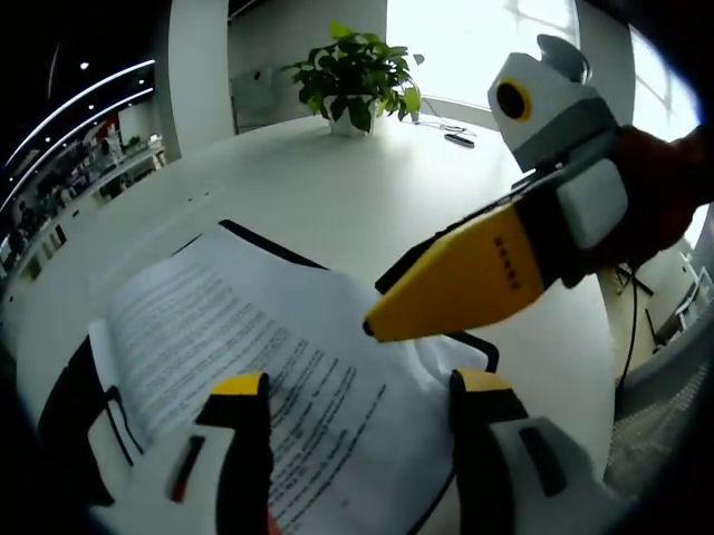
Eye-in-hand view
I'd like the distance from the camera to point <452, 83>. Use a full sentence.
Looking through the camera, point <452, 83> is about 149.4 centimeters away.

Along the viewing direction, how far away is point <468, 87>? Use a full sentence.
Measured from the camera, point <468, 87> is 145.8 centimeters away.

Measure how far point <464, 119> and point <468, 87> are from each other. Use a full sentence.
The 3D distance between point <464, 119> and point <468, 87> comes to 33.8 centimeters.

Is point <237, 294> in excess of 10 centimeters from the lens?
Yes

